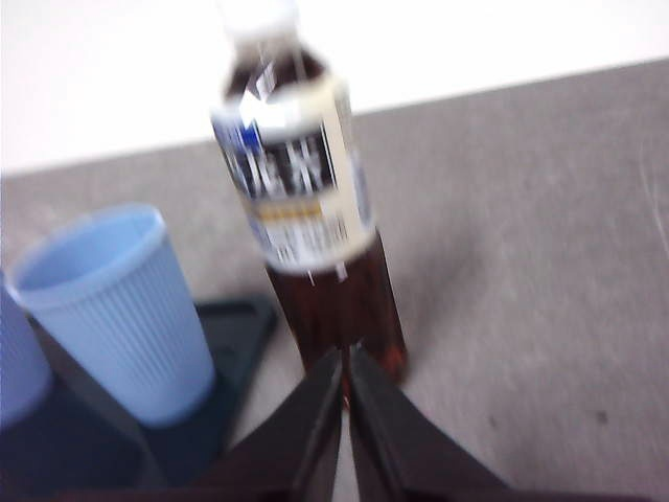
After going 4 cm forward, am I still short of the bottle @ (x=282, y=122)? (Y/N)

Y

Give the lateral move that would center the gripper on the cap. No need to be exact.

left by 3 cm

Before grasping the bottle, what lateral and vertical alignment move is needed? No need to be exact.

left by 2 cm, then up by 5 cm

how far in front of the tool tip is the cap, along the approach
No need to be exact.

roughly 8 cm

